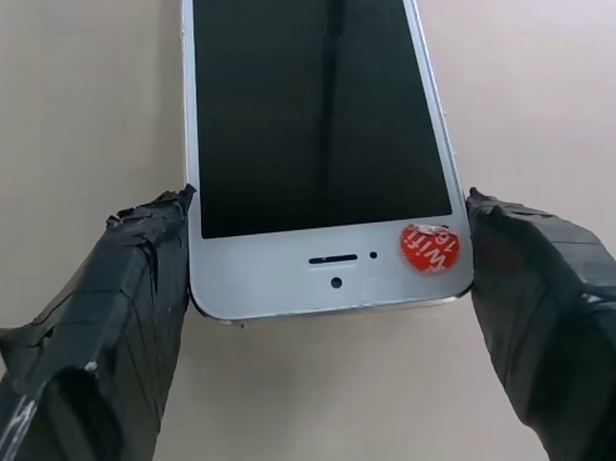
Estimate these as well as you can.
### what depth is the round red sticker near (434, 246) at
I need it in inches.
That's 3.8in.

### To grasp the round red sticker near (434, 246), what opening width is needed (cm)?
About 1.1cm across.

